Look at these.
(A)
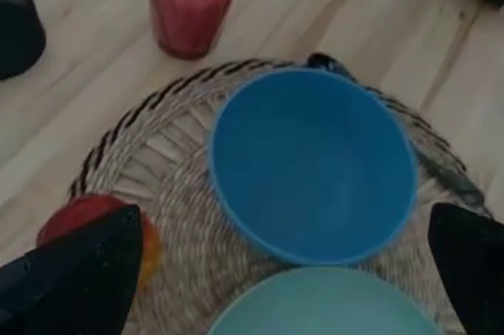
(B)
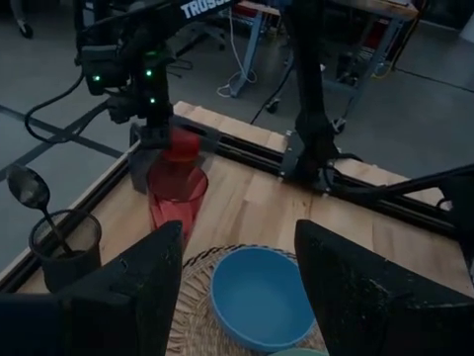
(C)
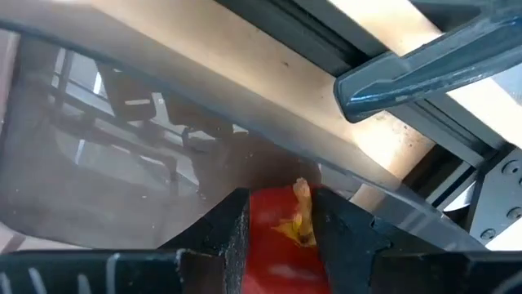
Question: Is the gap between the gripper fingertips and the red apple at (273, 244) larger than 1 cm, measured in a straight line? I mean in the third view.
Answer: yes

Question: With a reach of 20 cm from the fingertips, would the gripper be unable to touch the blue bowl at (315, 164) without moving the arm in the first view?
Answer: yes

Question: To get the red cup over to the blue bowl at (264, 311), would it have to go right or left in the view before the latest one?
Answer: right

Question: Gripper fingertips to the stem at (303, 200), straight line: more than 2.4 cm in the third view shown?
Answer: no

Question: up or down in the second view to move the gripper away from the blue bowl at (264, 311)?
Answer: up

